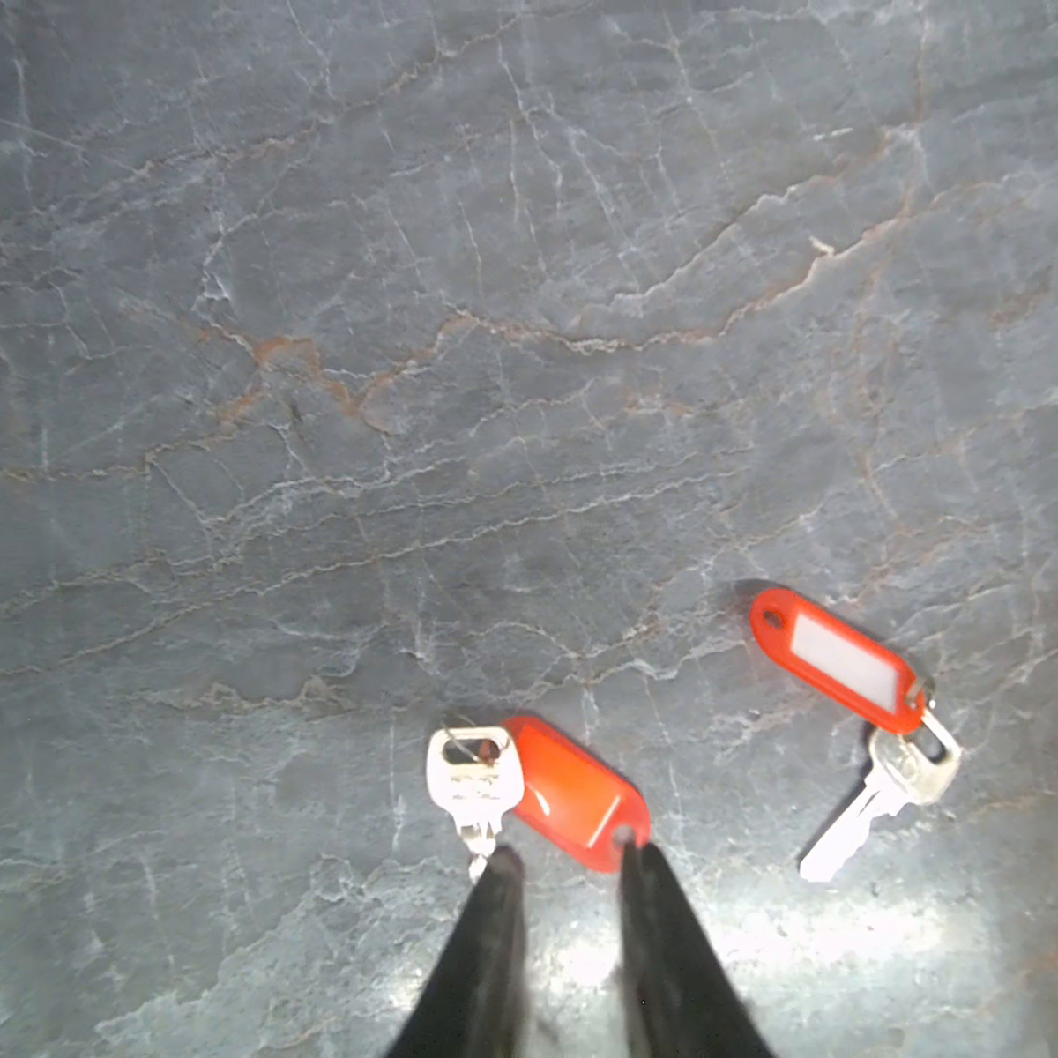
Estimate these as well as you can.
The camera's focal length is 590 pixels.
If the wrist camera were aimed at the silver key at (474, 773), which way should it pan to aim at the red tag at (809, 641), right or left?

right

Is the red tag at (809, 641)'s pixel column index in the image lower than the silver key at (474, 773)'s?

no

